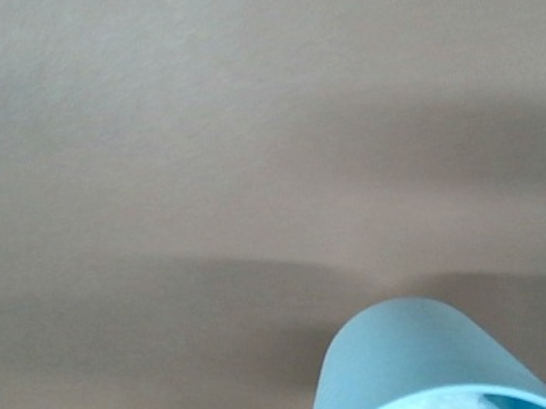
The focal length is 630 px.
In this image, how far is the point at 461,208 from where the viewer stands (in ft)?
0.79

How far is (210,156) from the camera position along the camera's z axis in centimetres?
25.1

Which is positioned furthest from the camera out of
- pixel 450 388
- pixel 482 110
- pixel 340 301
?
pixel 340 301

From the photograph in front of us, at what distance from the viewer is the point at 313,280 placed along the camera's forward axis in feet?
0.83

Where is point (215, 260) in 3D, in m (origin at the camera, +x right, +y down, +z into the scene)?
(-0.023, 0.023, 0.258)

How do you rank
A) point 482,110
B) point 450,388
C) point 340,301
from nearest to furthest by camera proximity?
1. point 450,388
2. point 482,110
3. point 340,301

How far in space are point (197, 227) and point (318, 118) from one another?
0.214 feet

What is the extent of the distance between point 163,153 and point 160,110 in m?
0.02

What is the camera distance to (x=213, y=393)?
0.27 meters

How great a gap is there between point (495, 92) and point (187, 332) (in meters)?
0.16

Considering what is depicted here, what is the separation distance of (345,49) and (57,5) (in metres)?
0.11

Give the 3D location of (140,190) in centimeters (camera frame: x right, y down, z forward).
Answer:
(-5.2, -0.5, 25.7)

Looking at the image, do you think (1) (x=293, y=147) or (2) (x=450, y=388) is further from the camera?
(1) (x=293, y=147)

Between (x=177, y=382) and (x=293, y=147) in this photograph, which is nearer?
(x=293, y=147)

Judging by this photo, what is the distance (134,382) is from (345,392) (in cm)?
15.0

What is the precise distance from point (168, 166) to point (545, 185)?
14.7 centimetres

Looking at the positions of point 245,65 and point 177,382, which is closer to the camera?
point 245,65

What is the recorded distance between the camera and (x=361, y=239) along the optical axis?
24.8 cm

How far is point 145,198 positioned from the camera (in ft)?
0.84

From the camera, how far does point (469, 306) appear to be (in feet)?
0.81

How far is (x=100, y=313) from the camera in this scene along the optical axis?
0.881 ft

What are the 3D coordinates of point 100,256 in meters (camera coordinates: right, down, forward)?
(-0.070, 0.022, 0.264)

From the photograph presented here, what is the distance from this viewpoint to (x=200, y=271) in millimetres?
259
